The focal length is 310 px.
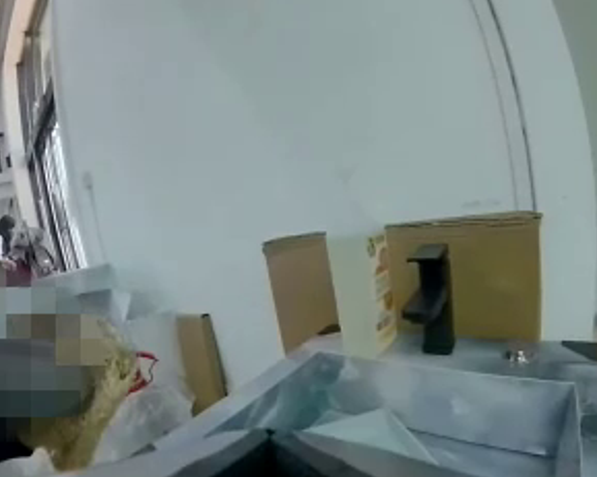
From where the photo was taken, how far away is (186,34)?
0.899m

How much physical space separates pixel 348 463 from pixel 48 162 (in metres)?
4.308

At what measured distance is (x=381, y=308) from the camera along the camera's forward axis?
49.3cm

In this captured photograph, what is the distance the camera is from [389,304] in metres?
0.514

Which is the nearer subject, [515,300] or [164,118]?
[515,300]

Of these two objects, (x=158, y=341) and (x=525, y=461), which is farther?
(x=158, y=341)

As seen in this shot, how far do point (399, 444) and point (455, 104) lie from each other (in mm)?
577

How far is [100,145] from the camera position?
1.435m

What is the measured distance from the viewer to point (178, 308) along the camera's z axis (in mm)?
1191

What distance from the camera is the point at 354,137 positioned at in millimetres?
637

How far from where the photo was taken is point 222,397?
1.052 m

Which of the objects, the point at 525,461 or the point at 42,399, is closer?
the point at 42,399

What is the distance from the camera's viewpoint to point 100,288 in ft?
3.483

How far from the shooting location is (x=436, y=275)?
1.445 feet

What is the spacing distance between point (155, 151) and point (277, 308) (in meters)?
0.760

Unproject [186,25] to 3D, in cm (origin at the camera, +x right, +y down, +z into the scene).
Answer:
(-34.6, -69.8, 89.6)

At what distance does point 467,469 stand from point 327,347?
0.313 meters

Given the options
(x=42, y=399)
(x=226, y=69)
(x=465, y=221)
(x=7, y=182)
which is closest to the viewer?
(x=42, y=399)

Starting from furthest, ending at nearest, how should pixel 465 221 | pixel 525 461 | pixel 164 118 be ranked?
pixel 164 118 > pixel 465 221 > pixel 525 461

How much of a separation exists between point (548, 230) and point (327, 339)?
436mm

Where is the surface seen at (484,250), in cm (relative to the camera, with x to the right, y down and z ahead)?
(30.9, 1.4, 48.3)

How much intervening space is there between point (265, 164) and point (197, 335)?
68.2 centimetres

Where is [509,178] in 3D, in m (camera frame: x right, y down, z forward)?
(0.349, -0.107, 0.474)
